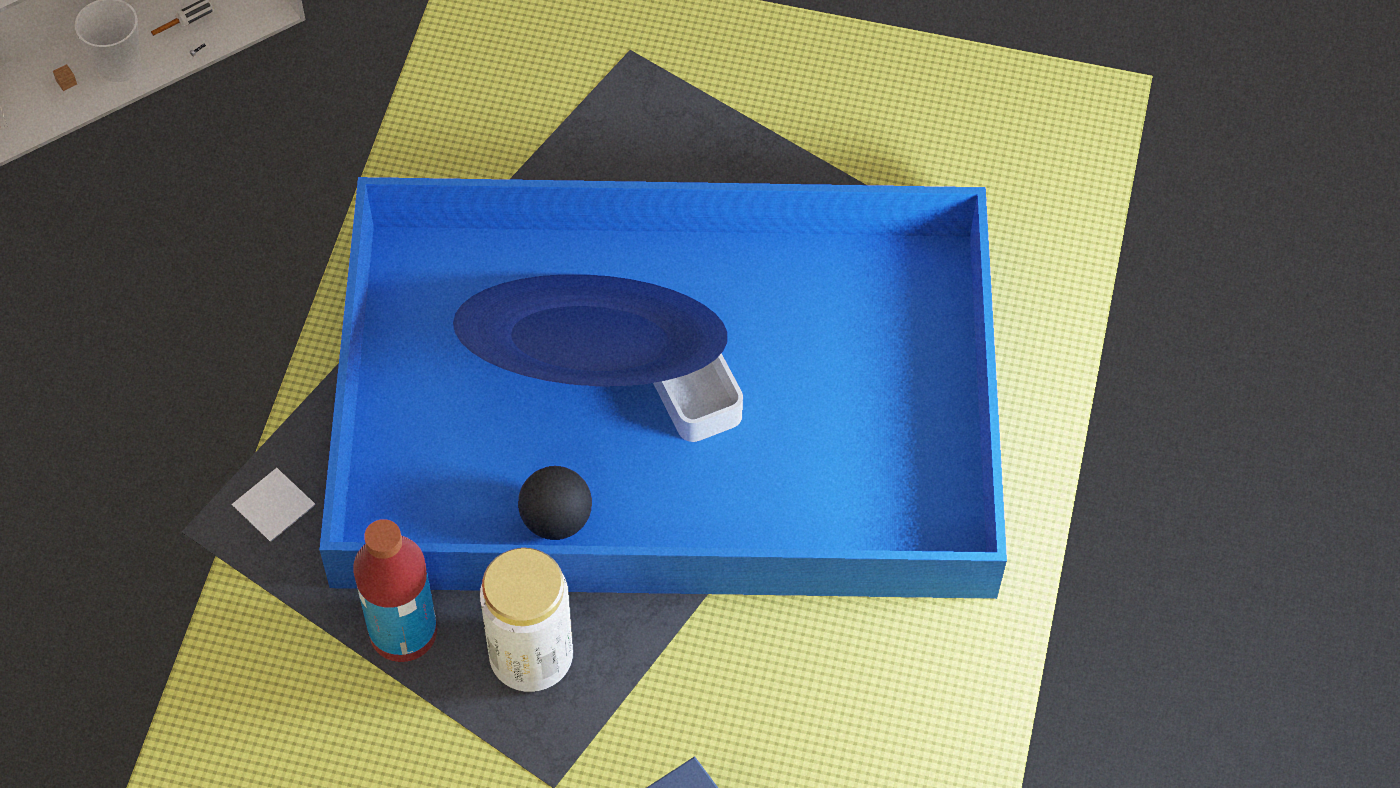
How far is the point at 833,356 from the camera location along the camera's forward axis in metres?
2.336

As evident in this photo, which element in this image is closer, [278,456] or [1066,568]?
[278,456]

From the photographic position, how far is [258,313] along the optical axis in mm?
3294

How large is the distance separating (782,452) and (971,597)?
0.733 feet

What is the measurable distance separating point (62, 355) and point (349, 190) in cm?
45.0

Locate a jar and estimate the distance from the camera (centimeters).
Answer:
[527,619], 203.7 centimeters

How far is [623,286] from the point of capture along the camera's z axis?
2364 millimetres

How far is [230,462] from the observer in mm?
3176

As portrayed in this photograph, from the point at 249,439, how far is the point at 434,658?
1.092 meters

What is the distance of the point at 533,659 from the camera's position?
2097 mm

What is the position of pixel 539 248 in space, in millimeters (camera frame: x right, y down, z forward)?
(-156, -142, 2397)

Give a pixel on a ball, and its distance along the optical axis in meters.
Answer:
(555, 502), 2.182 meters

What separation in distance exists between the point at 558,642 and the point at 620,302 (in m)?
0.389

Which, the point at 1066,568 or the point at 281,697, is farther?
the point at 1066,568

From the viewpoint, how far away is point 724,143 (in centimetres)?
246.8

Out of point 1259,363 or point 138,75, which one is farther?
point 138,75

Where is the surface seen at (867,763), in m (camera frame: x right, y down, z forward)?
(0.145, 0.320, 2.129)

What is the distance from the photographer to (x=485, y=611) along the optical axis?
6.756 feet

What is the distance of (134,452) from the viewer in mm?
3182
